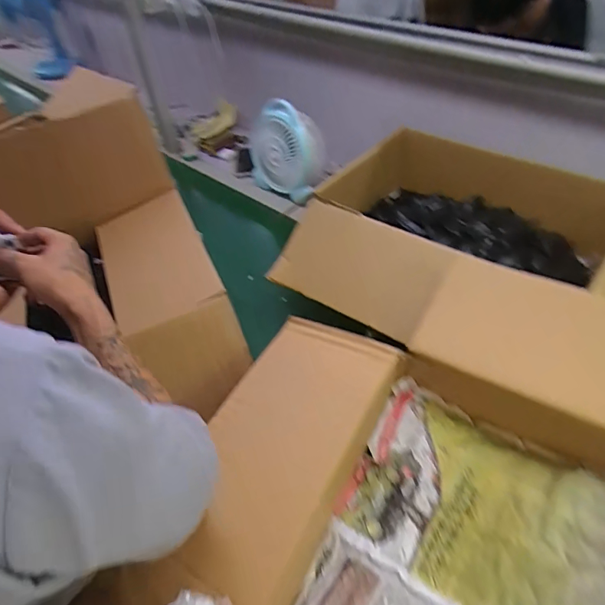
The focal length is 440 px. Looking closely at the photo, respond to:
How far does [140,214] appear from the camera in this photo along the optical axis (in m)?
0.887

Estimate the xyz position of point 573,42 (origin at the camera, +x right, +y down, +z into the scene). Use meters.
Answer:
(0.965, -0.927, 1.570)

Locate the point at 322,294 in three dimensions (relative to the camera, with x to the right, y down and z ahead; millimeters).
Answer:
(44, -17, 950)

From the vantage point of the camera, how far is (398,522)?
0.552 meters

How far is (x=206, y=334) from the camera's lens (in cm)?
71.6

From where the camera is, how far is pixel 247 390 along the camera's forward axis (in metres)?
0.596

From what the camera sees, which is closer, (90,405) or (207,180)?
(90,405)

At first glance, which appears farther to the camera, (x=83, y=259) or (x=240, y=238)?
(x=240, y=238)

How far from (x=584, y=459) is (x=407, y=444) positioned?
8.71 inches

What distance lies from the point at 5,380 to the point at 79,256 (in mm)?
334

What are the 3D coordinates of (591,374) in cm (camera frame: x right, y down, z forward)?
(40.1, 10.0, 61.0)

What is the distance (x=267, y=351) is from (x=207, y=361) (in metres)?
0.165

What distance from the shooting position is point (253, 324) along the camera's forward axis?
1.038 m

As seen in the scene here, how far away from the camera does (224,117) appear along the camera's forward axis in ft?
5.316

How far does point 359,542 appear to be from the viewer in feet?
1.754

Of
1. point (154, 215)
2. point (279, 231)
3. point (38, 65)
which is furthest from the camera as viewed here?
point (38, 65)

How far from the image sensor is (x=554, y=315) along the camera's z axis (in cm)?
59.5

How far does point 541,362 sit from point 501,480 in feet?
0.559

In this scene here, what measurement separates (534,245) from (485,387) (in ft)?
1.461

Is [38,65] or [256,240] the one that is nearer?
[256,240]

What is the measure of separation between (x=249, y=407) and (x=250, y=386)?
0.100 ft

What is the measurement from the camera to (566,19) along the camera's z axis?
1.479m

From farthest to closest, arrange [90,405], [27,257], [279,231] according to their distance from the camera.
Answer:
[279,231] → [27,257] → [90,405]
